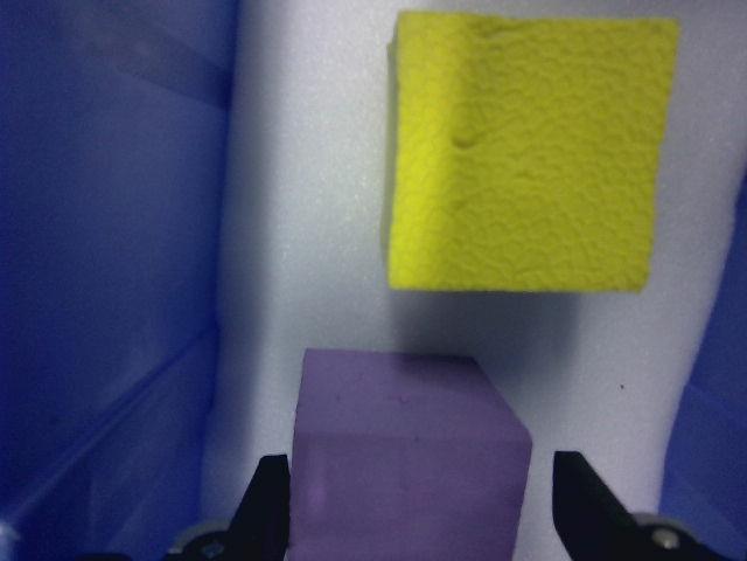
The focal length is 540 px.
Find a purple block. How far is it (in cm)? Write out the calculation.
Position in the image: (407, 449)
Edge pixels: (291, 454), (529, 462)
Span in pixels = sqrt((529 - 291)^2 + (462 - 454)^2) = 238 px
Real span: about 5.8 cm
Depth = focal length * real span / span in pixels = 540 * 5.8 / 238 = 13.2 cm
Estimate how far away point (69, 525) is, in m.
0.11
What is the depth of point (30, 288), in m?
0.09
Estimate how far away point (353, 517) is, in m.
0.14
